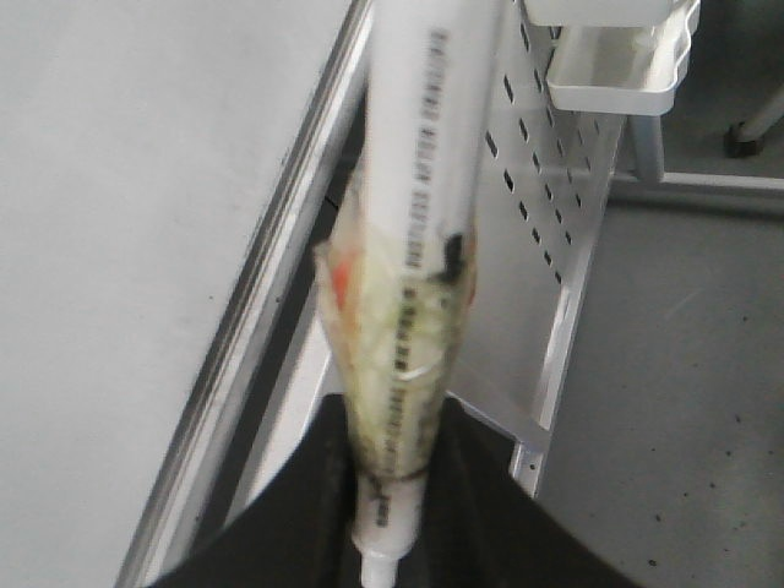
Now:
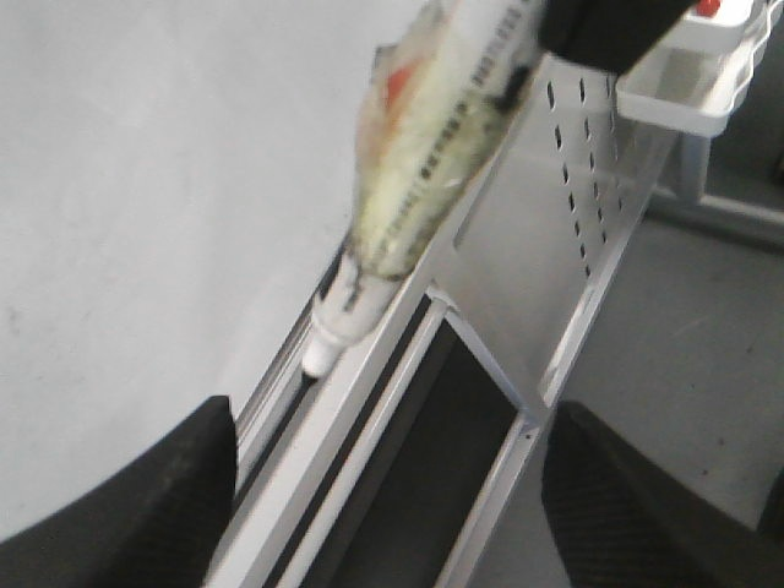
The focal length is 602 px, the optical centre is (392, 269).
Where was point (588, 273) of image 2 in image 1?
[559, 279]
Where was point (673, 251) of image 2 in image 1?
[645, 233]
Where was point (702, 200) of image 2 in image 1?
[664, 178]
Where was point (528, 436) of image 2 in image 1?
[532, 466]
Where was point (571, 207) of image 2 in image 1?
[524, 215]
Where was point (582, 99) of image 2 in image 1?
[511, 99]
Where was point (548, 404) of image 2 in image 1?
[546, 427]
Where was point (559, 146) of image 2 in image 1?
[494, 154]
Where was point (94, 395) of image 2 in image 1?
out of view
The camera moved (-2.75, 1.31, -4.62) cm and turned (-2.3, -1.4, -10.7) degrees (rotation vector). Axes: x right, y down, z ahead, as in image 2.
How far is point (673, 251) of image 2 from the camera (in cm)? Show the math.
Match in image 1: (645, 233)
Lens distortion: small
Corrected for the turn = (645, 233) rotated by (2.3, 1.4, 10.7) degrees = (667, 258)
Parallax in y = 258 - 251 = 7 px, too small to triangulate
Depth ≈ 103.1 cm
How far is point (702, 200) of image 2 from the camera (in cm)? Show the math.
Match in image 1: (664, 178)
Lens distortion: small
Corrected for the turn = (664, 178) rotated by (2.3, 1.4, 10.7) degrees = (698, 207)
Parallax in y = 207 - 200 = 7 px, too small to triangulate
Depth ≈ 98.2 cm
